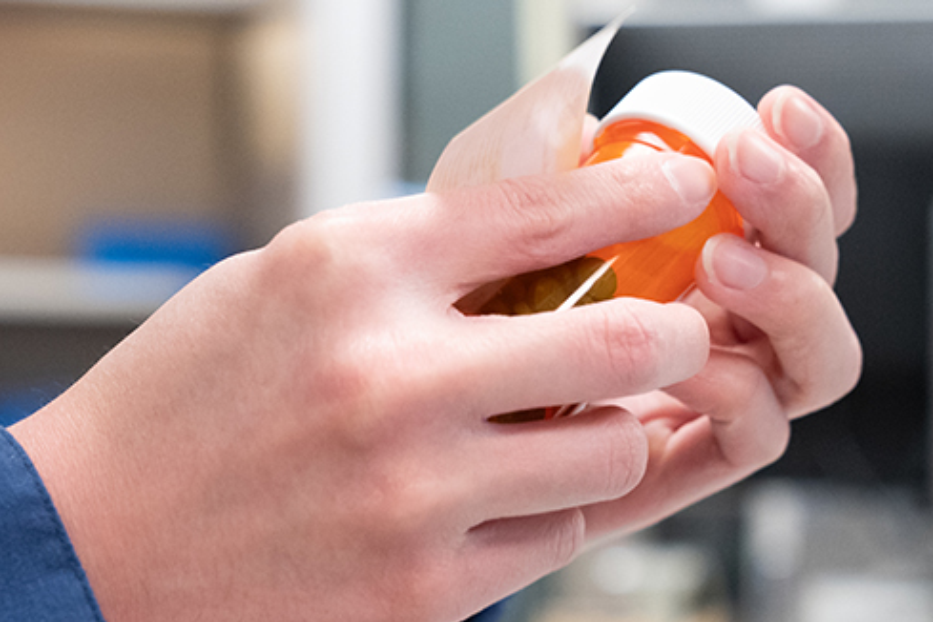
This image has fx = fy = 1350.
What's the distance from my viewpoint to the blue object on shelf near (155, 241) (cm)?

106.6

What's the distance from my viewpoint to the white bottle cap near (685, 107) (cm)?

34.6

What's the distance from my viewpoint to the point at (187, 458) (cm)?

28.1

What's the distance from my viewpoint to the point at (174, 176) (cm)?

113.9

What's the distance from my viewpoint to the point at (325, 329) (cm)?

27.8

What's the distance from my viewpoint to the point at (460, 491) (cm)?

28.4

